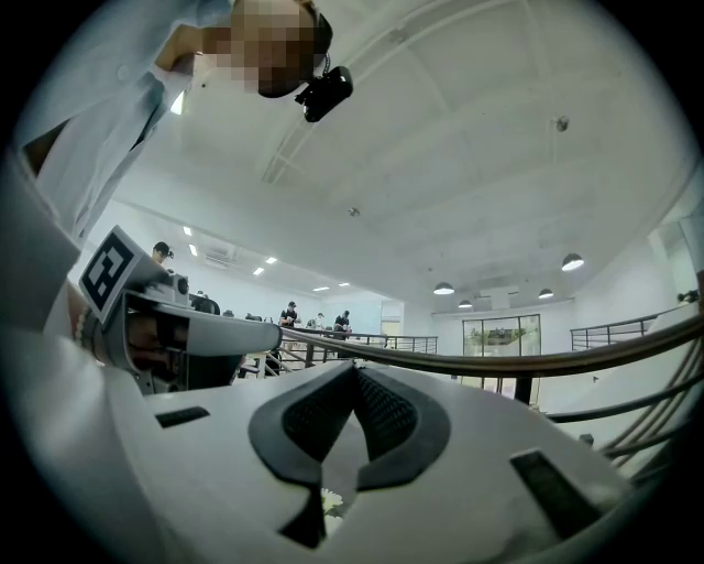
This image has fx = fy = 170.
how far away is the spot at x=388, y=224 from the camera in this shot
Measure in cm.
Approximately 385.8 cm

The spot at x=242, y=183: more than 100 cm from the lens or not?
Yes

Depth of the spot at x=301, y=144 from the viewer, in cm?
Approximately 200.4 cm

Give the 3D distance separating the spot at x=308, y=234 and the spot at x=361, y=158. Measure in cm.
Approximately 172.3 cm

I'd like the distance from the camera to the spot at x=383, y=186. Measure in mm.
Approximately 2859 mm

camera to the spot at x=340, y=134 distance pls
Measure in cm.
Approximately 195.6 cm

